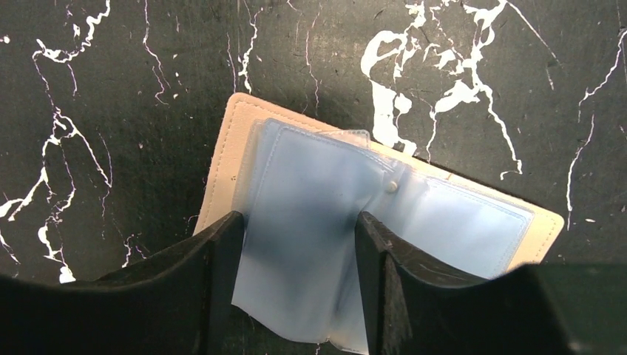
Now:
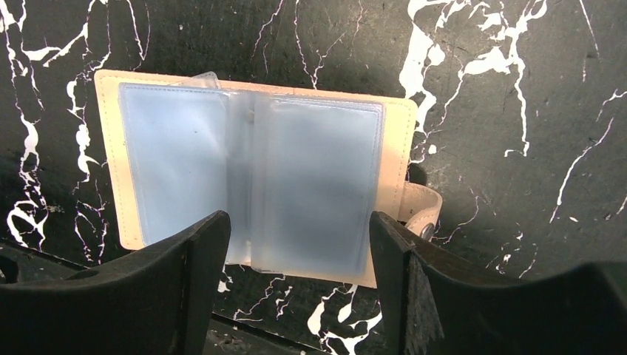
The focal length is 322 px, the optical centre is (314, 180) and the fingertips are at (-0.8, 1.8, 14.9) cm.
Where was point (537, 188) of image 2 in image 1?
[544, 200]
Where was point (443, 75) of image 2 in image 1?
[415, 120]
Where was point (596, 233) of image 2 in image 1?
[617, 227]
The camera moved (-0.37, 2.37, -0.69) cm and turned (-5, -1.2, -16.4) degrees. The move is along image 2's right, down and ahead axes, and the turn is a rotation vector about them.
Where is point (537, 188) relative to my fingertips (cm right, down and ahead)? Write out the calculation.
In image 1: (544, 200)
Lens distortion: small
Corrected for the turn = (544, 200) rotated by (5, 1.2, 16.4) degrees = (541, 238)
Shift in y = 238 - 188 = 50 px
Pixels from centre = 238 - 180 = 58 px
Depth = (focal length * move down - pixels from centre * move ahead) / shift = (322 * 2.37 - 58 * (-0.69)) / 50 = (763.14 - (-40.02)) / 50 = 803.16 / 50 = 16.1 cm
Right of the camera ~ 11.3 cm
Down from the camera ~ 0.4 cm
From the fingertips = (right, down, depth) - fingertips = (11.3, 0.4, 16.1) - (-0.8, 1.8, 14.9) = (12.1, -1.4, 1.2) cm
Would closing now pinch that exact spot? no
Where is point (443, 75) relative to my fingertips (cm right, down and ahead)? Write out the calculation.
In image 1: (415, 120)
Lens distortion: small
Corrected for the turn = (415, 120) rotated by (5, 1.2, 16.4) degrees = (441, 123)
Shift in y = 123 - 75 = 48 px
Pixels from centre = 123 - 180 = -57 px
Depth = (focal length * move down - pixels from centre * move ahead) / shift = (322 * 2.37 - (-57) * (-0.69)) / 48 = (763.14 - 39.33) / 48 = 723.81 / 48 = 15.1 cm
Right of the camera = (x - centre x) * depth / focal length = (443 - 314) * 15.1 / 322 = 6.0 cm
Down from the camera = (y - centre y) * depth / focal length = (75 - 180) * 15.1 / 322 = -4.9 cm
From the fingertips = (right, down, depth) - fingertips = (6.0, -4.9, 15.1) - (-0.8, 1.8, 14.9) = (6.8, -6.7, 0.2) cm
Would closing now pinch that exact spot? no
